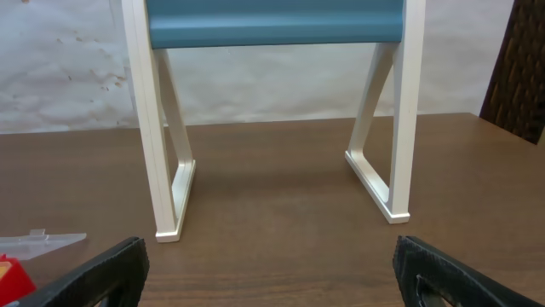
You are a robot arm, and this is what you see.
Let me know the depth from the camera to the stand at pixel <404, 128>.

Looking through the camera, the stand at pixel <404, 128> is about 31.9 centimetres away.

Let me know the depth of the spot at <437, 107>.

Looking through the camera, the spot at <437, 107> is about 68.4 centimetres away.

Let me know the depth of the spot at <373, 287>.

Looking through the camera, the spot at <373, 287> is about 28.0 centimetres away.

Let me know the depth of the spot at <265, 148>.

Looking through the camera, the spot at <265, 148> is about 53.2 centimetres away.

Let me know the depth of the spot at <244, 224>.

Looking through the camera, the spot at <244, 224> is about 36.0 centimetres away.

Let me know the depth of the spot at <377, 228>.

Looking through the camera, the spot at <377, 228> is about 35.1 centimetres away.

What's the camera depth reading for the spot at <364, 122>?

From where the picture was taken, the spot at <364, 122> is about 43.6 centimetres away.

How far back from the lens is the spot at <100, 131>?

The spot at <100, 131> is at a depth of 60.4 centimetres.

